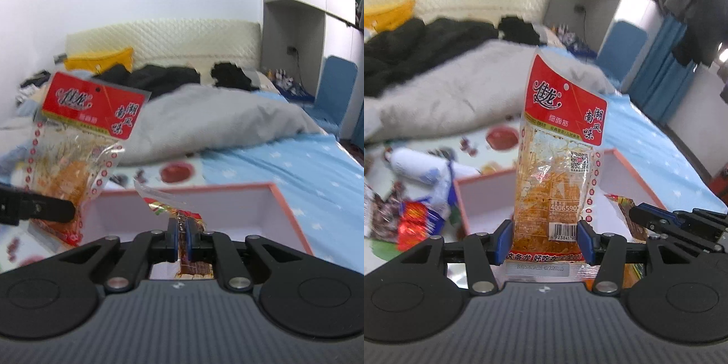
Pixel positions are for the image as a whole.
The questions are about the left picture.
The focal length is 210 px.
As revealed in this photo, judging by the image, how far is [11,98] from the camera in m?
1.277

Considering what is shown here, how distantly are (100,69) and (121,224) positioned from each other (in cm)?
156.2

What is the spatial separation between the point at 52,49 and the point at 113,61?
79.3cm

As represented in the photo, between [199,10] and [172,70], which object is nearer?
[172,70]

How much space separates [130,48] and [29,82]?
3.326ft

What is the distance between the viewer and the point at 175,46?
1.503 meters

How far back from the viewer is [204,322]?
1.67 inches

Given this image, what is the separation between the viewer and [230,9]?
133.2 cm

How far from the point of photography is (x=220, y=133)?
58.0 cm

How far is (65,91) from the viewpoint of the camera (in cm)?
16.2

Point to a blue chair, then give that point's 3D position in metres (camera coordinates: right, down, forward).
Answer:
(335, 84), at (1.181, -0.733, 1.136)

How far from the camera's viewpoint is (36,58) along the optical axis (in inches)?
58.01

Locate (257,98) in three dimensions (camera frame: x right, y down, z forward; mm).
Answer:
(271, -293, 665)

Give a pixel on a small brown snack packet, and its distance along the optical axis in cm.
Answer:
[172,207], 15.0 cm

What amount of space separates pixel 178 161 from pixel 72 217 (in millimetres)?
463

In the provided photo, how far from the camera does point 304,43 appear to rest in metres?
1.322

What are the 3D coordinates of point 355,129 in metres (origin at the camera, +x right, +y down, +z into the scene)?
(1.853, -0.532, 1.586)

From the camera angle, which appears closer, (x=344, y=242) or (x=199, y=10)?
(x=344, y=242)

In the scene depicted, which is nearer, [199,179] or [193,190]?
[193,190]
